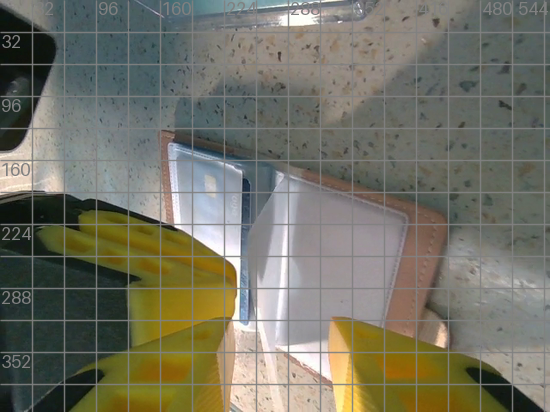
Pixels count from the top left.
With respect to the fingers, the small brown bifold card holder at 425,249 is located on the right.
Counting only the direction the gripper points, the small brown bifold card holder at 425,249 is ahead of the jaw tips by 1.4 inches.
